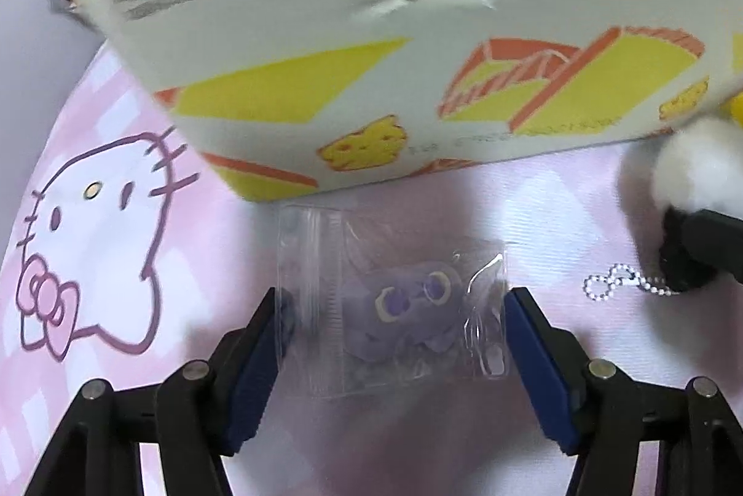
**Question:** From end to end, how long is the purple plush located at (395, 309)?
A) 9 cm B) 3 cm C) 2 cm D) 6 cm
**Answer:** B

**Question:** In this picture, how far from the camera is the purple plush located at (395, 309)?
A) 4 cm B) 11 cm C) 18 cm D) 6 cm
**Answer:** B

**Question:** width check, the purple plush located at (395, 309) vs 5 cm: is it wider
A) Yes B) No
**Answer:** B

